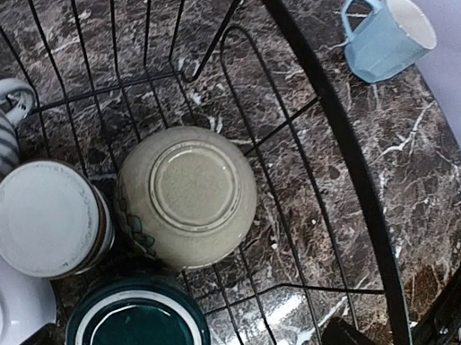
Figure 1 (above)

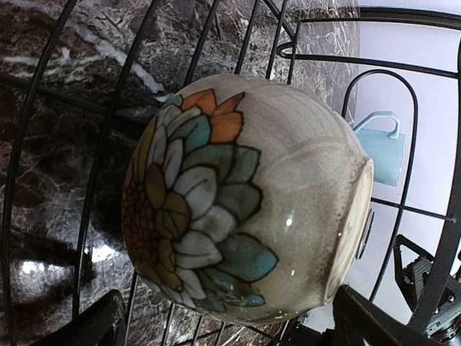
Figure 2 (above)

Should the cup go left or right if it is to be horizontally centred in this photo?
left
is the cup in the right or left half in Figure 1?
right
